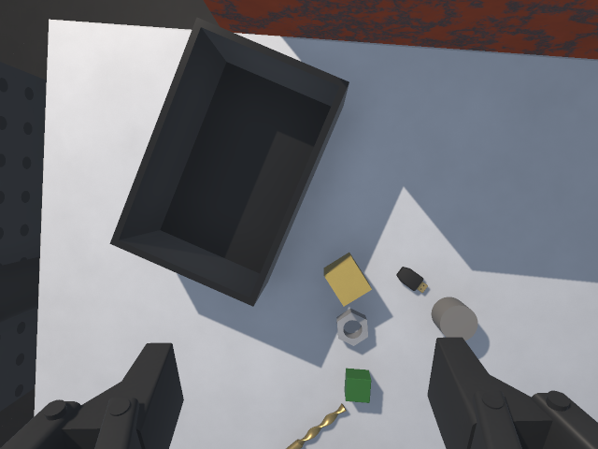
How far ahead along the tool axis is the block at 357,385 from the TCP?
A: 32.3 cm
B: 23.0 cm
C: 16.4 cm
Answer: C
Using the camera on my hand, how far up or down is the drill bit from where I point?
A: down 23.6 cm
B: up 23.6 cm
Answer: A
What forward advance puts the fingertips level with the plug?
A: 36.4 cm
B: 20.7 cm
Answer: B
